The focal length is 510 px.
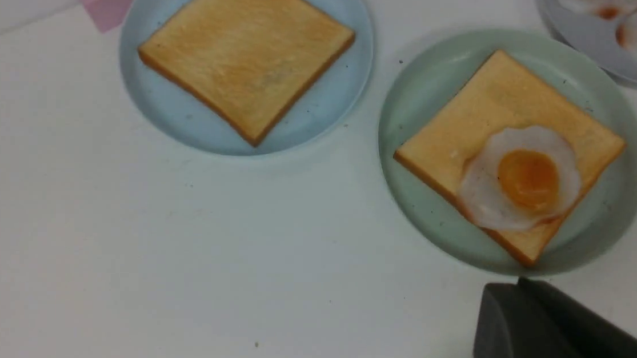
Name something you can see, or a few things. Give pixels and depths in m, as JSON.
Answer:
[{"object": "egg", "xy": [521, 178], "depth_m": 0.336}]

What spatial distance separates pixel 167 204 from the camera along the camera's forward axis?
1.167 ft

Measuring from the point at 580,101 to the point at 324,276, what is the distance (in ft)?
0.751

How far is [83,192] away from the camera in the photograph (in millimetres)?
357

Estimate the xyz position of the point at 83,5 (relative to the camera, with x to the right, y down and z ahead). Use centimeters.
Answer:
(-17.1, -12.7, 38.1)

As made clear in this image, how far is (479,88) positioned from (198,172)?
0.207 m

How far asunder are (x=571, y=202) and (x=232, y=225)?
0.224 metres

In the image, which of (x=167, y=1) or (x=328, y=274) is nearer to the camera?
(x=328, y=274)

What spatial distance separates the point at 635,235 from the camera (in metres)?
0.356

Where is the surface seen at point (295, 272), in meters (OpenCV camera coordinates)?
(-0.015, 0.062, 0.341)

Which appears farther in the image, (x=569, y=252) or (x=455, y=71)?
(x=455, y=71)

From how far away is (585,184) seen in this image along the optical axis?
34.6cm

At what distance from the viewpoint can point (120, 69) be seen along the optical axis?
0.373 meters

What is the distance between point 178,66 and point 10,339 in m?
0.209

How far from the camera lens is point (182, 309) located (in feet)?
1.083

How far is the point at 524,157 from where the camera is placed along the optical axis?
1.121 feet

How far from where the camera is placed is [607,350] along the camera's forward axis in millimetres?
85
